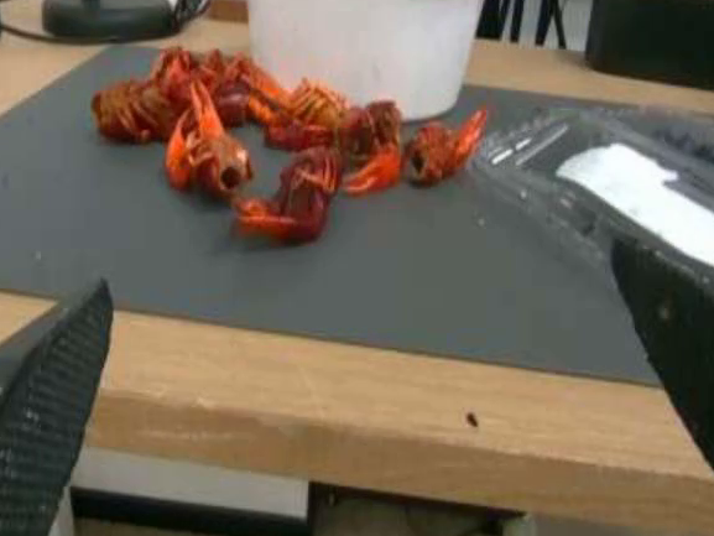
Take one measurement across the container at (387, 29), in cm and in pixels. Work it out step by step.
True size ≈ 18.3 cm
Edges: (247, 5), (470, 44)
Apparent size = √((470 − 247)² + (44 − 5)²) = 226 px
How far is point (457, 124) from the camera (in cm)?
50.5
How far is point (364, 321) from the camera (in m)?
0.27
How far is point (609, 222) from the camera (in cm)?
33.1
